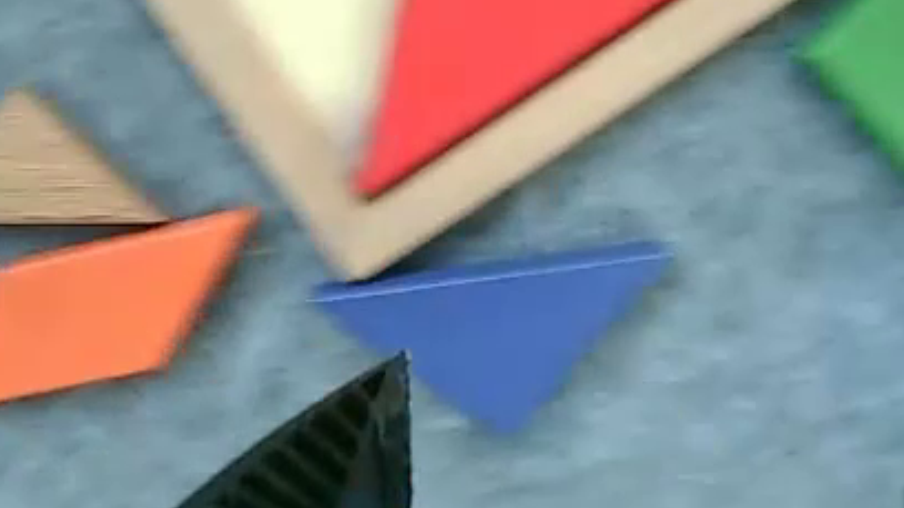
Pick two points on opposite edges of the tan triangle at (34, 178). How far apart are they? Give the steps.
Real size: about 2.3 cm
Endpoints: (34, 94), (34, 225)
Size in the image = 225 - 94 = 131 px
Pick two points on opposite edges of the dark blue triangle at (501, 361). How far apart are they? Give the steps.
Real size: about 3.2 cm
Endpoints: (488, 262), (511, 429)
Size in the image = sqrt((511 - 488)^2 + (429 - 262)^2) = 169 px
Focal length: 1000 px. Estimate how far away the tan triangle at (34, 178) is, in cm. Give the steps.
Depth = focal length * real size / size in the image = 1000 * 2.3 / 131 = 17.6 cm
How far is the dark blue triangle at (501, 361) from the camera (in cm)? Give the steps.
Depth = focal length * real size / size in the image = 1000 * 3.2 / 169 = 18.9 cm
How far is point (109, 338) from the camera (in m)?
0.186
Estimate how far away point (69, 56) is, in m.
0.181
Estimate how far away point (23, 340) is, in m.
0.188
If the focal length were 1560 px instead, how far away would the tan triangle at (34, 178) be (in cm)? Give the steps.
Depth = focal length * real size / size in the image = 1560 * 2.3 / 131 = 27.4 cm
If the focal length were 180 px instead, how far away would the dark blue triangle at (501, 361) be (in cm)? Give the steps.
Depth = focal length * real size / size in the image = 180 * 3.2 / 169 = 3.4 cm
